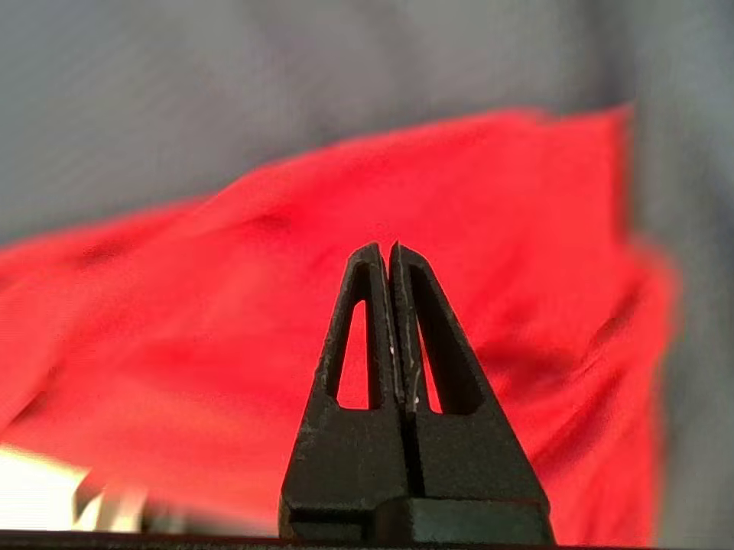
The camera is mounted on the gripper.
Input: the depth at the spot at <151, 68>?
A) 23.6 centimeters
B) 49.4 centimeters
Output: A
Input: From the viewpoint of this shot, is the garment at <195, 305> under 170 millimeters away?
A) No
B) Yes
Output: A
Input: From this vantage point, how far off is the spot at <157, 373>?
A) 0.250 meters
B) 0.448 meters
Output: A
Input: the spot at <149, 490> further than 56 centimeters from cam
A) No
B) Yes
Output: A
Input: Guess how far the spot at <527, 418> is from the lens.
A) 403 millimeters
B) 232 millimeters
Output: B
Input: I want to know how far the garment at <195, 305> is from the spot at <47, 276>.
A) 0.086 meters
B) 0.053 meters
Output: A
